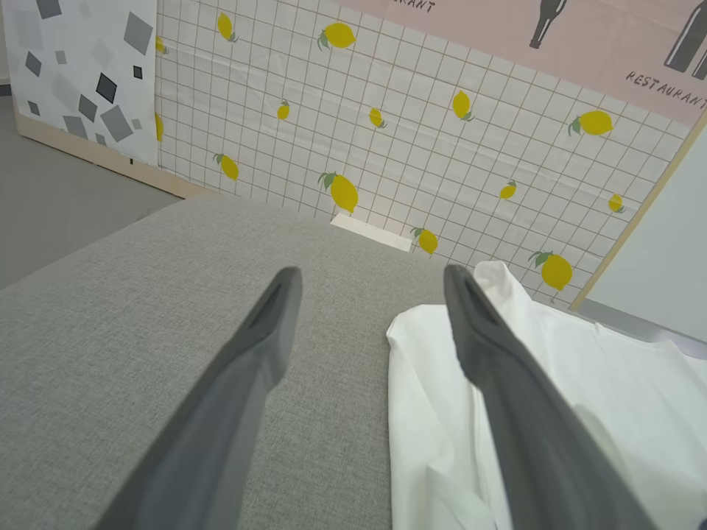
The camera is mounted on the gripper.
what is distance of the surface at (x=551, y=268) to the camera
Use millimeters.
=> It's 899 mm away.
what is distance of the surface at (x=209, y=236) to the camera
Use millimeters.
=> It's 377 mm away.
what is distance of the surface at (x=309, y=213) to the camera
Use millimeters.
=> It's 991 mm away.
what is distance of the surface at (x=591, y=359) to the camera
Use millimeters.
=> It's 357 mm away.
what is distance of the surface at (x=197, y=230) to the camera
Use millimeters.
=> It's 384 mm away.
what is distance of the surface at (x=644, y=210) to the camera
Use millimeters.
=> It's 781 mm away.
